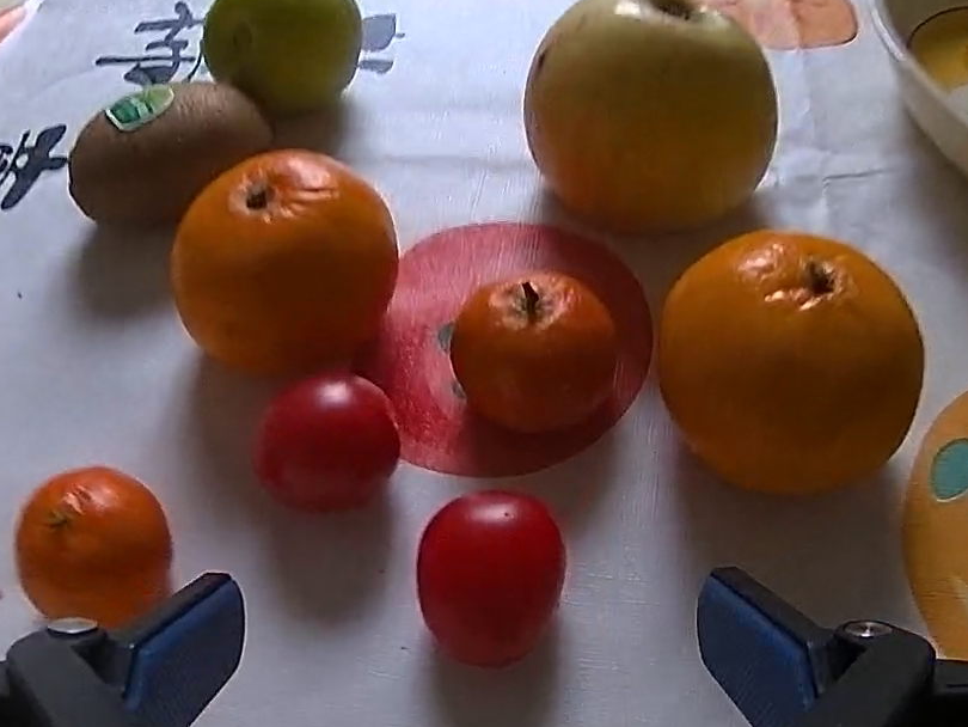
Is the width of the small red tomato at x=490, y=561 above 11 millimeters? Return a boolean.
true
